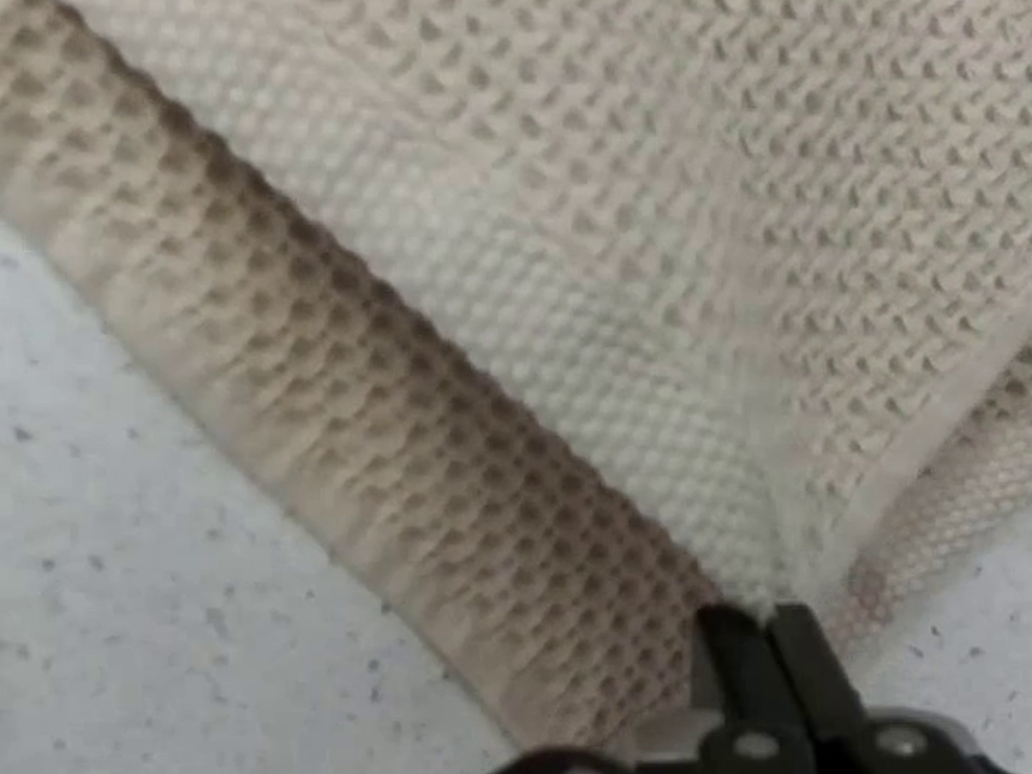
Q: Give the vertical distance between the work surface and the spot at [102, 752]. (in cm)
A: 0.0 cm
